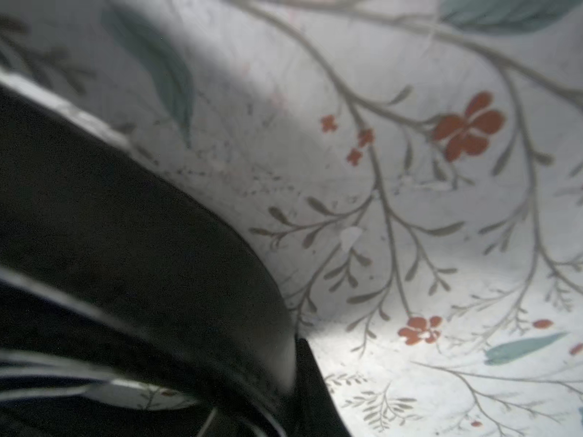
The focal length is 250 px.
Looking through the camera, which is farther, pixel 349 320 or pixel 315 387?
pixel 349 320

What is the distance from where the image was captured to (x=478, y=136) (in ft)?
0.212

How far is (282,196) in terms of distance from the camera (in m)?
0.068

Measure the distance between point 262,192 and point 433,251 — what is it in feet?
0.193

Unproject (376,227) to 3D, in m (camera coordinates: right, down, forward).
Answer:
(0.026, 0.002, 0.076)

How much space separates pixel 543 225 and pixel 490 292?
2.7cm

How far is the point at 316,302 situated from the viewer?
0.091 metres

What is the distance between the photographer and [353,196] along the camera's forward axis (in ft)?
0.230

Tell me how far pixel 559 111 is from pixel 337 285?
0.072m

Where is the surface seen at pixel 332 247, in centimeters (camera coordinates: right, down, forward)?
(1.3, 0.8, 7.8)

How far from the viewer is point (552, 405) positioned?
0.145 metres

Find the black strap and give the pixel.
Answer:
(109,226)

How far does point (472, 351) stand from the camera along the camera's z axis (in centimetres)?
11.4

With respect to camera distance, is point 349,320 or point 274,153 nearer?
point 274,153

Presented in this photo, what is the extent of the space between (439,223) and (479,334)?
0.207 ft

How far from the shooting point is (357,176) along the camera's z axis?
0.067m

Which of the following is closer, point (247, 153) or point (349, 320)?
point (247, 153)

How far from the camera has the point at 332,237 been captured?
0.077 metres
